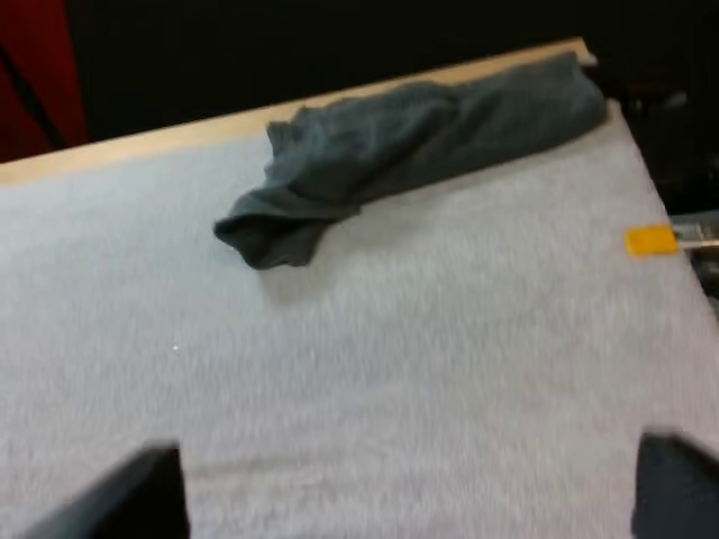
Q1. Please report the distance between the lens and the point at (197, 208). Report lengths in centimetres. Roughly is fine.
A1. 71 cm.

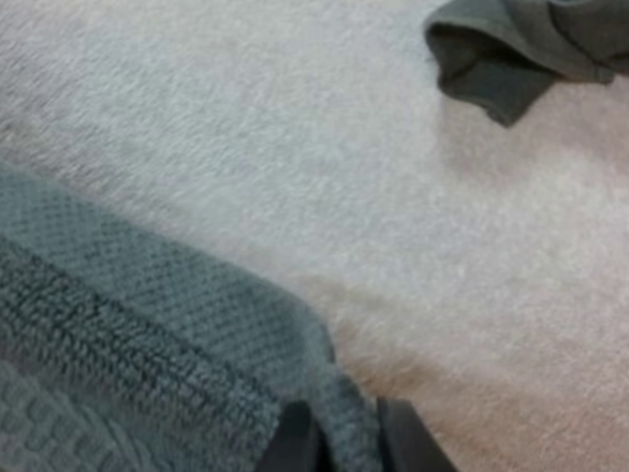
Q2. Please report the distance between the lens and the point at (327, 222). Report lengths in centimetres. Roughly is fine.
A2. 39 cm.

